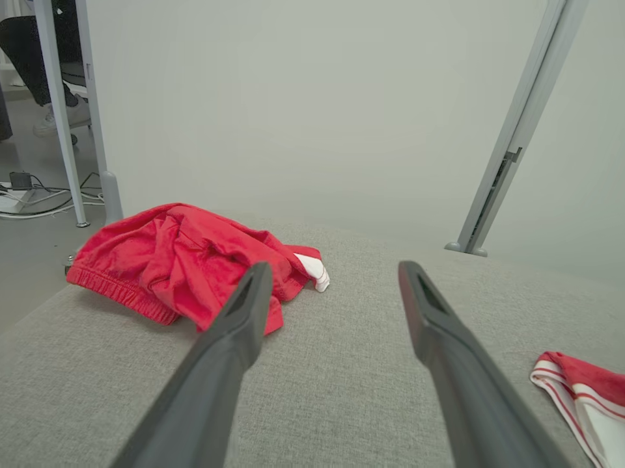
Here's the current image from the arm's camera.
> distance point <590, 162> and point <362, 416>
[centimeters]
Approximately 79.8 cm.
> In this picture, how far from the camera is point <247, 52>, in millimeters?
I'd estimate 720 mm.
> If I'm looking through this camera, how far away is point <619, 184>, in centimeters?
Roughly 66.5 cm.
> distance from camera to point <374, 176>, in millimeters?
I'd say 782 mm.
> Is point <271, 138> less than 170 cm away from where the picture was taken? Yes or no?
yes
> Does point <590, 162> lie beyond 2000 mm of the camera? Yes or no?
no
